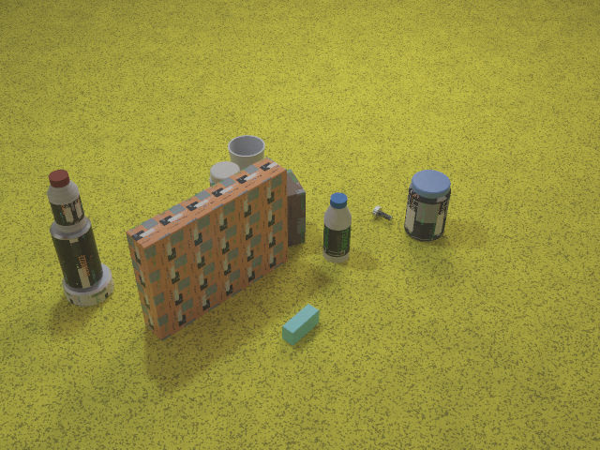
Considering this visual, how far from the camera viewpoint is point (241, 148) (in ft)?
4.862

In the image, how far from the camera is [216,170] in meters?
1.366

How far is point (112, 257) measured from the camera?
1.350 m

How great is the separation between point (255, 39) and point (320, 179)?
0.658 meters

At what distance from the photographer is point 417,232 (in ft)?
4.489

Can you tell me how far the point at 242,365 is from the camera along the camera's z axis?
116.2 centimetres

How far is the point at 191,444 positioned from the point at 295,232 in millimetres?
456

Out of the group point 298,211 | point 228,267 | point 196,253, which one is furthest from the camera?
point 298,211

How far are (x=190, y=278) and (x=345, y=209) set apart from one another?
0.302 meters

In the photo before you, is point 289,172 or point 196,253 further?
point 289,172

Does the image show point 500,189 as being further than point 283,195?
Yes

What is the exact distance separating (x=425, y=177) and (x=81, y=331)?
2.194 feet

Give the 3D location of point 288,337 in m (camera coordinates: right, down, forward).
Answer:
(-0.019, 0.184, 1.186)

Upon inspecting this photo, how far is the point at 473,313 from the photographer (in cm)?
124.6

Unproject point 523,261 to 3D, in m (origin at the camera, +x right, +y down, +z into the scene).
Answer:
(0.417, 0.067, 1.345)

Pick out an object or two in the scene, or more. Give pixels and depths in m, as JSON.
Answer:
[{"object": "jar", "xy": [427, 205], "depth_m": 1.319}, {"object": "bottle", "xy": [66, 202], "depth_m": 1.127}]

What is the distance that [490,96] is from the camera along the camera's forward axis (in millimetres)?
1787

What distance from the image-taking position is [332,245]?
51.67 inches
